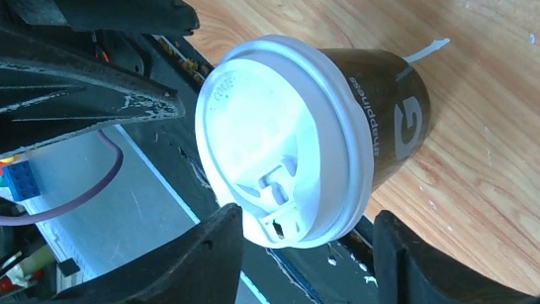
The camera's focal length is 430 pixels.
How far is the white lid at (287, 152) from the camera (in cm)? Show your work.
Real size ≈ 8.3 cm
Edge pixels: (242, 45), (326, 242)
Size in pixels = √((326 - 242)² + (242 - 45)²) = 214 px
Distance from the camera = focal length · real size / size in pixels = 430 · 8.3 / 214 = 16.7 cm
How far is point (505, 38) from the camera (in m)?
0.196
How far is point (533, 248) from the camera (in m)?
0.217
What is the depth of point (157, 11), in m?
0.178
